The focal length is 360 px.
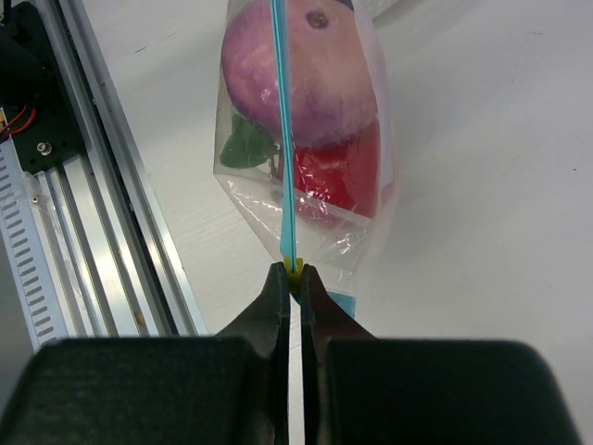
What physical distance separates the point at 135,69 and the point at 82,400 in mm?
428

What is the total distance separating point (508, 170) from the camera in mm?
316

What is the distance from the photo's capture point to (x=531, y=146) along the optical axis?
31.6 centimetres

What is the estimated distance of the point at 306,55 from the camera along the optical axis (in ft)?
0.486

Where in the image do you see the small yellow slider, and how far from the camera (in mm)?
(295, 267), 138 mm

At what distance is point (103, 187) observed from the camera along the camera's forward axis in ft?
1.212

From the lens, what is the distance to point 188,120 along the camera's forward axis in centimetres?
36.7

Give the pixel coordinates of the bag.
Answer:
(368, 222)

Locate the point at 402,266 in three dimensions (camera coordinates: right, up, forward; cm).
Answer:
(8.9, -3.5, 31.7)

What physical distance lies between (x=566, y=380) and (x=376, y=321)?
15.5 centimetres

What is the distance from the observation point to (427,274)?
0.313m

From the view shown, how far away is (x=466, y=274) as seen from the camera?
30.8cm

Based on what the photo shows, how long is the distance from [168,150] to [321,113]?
257 millimetres

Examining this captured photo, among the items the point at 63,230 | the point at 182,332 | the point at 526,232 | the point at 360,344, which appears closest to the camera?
the point at 360,344

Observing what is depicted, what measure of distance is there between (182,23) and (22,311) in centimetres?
34.1

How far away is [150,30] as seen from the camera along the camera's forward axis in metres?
0.389

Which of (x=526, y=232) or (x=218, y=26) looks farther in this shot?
(x=218, y=26)

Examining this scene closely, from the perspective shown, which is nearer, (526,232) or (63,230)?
(526,232)

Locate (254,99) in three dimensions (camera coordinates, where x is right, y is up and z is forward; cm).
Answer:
(-1.9, 5.3, 15.2)
